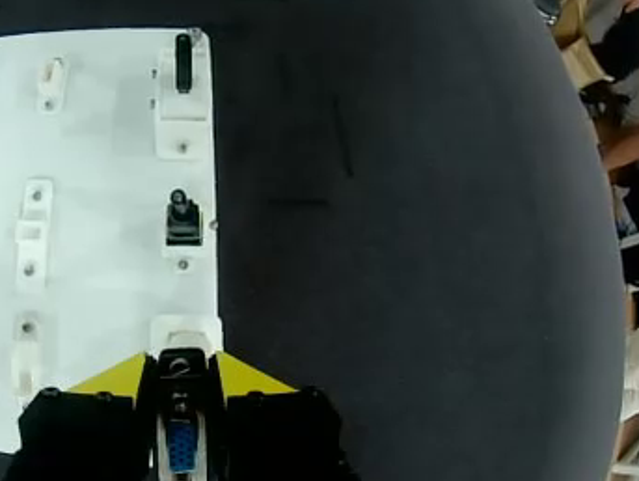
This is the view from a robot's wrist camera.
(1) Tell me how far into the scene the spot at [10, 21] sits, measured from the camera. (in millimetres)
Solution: about 177 millimetres
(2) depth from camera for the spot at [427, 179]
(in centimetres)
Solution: about 25.8 centimetres
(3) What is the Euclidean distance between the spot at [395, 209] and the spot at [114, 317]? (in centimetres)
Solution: about 17.2 centimetres
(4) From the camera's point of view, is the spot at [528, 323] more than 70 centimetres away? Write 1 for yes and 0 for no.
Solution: 0
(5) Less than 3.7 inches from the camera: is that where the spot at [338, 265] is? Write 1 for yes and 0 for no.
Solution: 0
